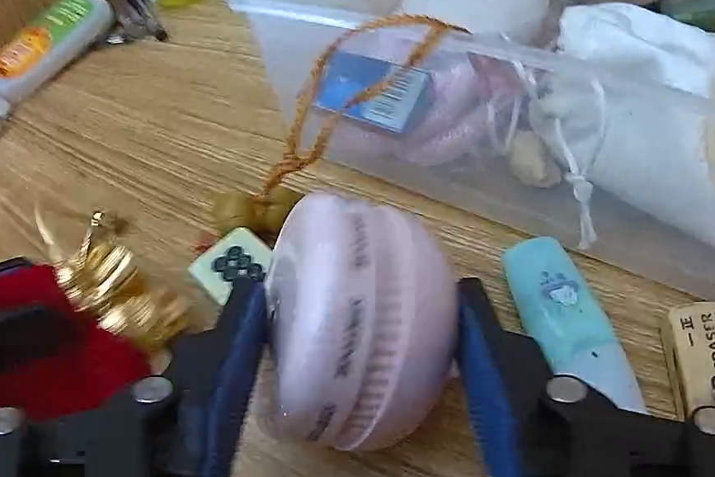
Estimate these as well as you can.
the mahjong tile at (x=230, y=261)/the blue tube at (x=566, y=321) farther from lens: mahjong tile
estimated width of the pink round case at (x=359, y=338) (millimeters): 39
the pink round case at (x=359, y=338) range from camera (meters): 0.096
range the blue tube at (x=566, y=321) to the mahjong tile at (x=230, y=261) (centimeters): 10.5
